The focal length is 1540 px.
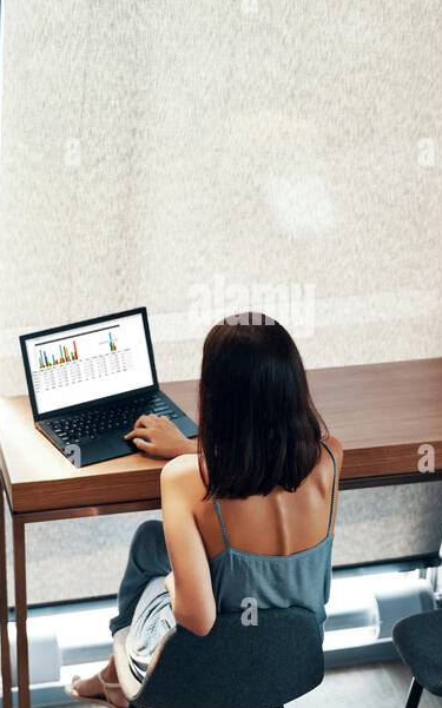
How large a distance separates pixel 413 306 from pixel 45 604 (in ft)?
4.11

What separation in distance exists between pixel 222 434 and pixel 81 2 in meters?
0.98

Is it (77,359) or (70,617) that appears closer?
(77,359)

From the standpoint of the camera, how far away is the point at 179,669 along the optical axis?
295cm

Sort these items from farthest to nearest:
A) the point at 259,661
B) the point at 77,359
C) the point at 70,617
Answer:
1. the point at 70,617
2. the point at 77,359
3. the point at 259,661

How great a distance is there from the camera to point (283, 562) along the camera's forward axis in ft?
10.2

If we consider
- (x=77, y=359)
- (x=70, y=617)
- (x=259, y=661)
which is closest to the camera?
(x=259, y=661)

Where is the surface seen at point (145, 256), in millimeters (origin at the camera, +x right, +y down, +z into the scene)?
(-178, -231, 3650)

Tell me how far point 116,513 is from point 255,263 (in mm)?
754

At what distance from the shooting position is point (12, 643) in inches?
160

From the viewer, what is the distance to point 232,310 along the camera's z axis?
3784 mm

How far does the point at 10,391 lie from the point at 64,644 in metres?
0.80

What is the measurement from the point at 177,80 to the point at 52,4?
1.11 feet

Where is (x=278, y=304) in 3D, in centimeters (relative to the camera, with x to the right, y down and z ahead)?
(14, -12, 380)

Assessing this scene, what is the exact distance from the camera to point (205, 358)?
9.83 ft

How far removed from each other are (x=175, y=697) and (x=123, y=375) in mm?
845

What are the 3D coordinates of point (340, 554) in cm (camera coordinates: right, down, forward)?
(33, 56, 428)

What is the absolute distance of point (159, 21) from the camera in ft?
10.9

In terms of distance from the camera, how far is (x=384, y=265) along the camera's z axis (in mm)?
3816

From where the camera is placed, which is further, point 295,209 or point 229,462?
point 295,209

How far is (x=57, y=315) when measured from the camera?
3669 millimetres

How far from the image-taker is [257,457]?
9.82 feet
